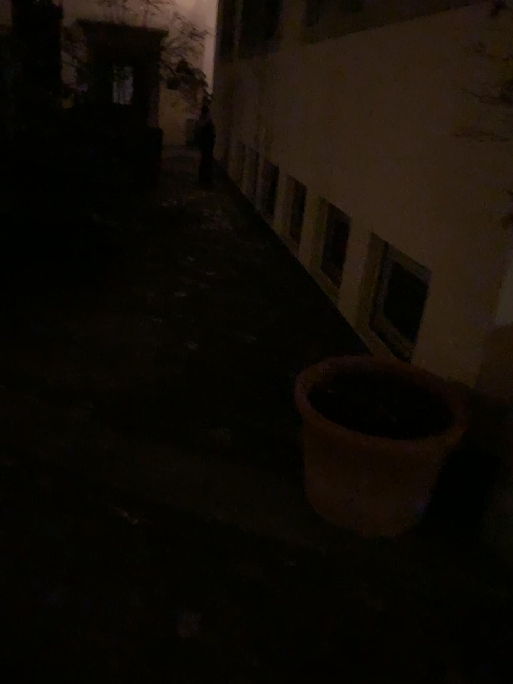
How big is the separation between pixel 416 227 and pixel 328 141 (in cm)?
157

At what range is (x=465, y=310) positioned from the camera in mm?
2158

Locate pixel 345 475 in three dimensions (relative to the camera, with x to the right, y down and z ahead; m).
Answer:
(0.29, 0.45, 1.81)

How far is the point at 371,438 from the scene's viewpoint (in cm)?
175

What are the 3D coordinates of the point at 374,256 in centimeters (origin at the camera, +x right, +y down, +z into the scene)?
(70, -46, 335)

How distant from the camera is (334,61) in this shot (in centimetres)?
402

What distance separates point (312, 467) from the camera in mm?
1951

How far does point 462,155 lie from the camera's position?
7.31 feet

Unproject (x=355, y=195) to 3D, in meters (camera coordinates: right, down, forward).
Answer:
(0.59, -0.83, 3.37)

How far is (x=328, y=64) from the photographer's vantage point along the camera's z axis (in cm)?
412

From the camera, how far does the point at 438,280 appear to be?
240cm

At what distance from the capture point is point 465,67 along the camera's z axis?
220cm

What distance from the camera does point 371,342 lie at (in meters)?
3.28

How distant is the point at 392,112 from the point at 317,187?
1203mm
